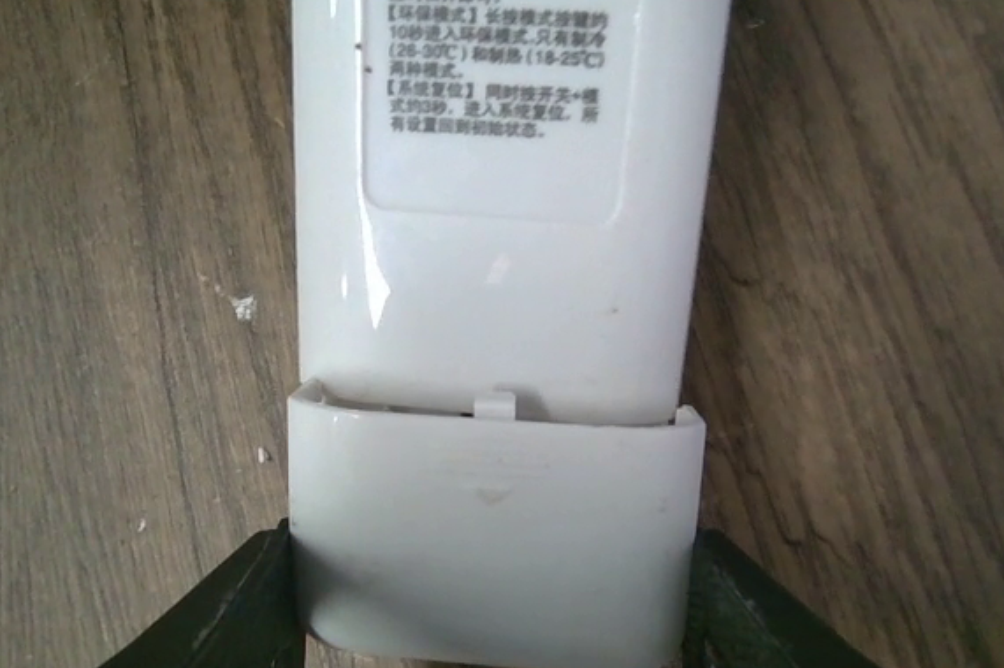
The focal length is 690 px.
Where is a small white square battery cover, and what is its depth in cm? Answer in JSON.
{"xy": [487, 554], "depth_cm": 8.7}
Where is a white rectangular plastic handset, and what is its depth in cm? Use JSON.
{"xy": [514, 167], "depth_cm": 8.1}
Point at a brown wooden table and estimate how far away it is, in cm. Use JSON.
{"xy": [92, 254], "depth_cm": 12.9}
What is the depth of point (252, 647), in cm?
7.4
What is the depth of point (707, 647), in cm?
8.3
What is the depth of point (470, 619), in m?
0.088
